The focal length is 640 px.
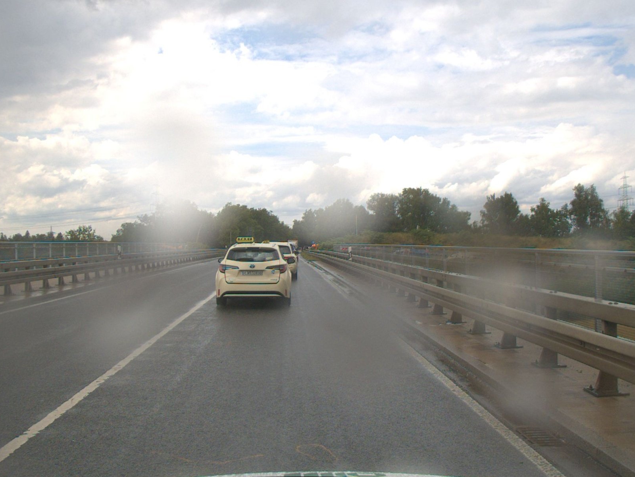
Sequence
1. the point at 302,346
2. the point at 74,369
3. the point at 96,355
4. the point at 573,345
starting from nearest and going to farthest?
the point at 573,345 → the point at 74,369 → the point at 96,355 → the point at 302,346

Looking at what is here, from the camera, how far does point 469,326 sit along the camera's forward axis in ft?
35.4

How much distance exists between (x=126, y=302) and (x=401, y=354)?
930 centimetres

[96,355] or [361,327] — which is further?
[361,327]

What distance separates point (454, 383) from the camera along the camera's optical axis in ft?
23.0

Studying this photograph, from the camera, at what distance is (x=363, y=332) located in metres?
10.8

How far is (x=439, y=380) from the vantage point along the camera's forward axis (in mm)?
7269

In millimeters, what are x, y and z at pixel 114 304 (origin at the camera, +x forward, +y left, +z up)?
(15134, 4833, -1495)

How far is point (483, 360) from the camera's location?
26.2ft

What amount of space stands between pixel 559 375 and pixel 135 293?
46.1 feet

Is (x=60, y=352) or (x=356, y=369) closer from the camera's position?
(x=356, y=369)

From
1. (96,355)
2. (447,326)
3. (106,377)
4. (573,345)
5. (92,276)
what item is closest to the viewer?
(573,345)

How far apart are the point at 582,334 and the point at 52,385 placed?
529 centimetres

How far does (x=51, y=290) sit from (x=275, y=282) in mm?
7820

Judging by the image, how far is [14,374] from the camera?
7.12m

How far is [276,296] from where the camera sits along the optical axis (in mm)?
14128

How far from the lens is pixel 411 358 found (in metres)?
8.44

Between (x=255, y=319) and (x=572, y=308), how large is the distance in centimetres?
696

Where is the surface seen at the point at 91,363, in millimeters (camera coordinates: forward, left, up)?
(7857, 2788, -1472)

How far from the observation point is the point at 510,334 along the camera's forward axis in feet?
28.6

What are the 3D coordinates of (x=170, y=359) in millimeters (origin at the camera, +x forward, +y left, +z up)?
(8208, 1897, -1479)

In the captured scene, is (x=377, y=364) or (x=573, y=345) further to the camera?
(x=377, y=364)

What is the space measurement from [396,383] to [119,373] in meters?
3.12
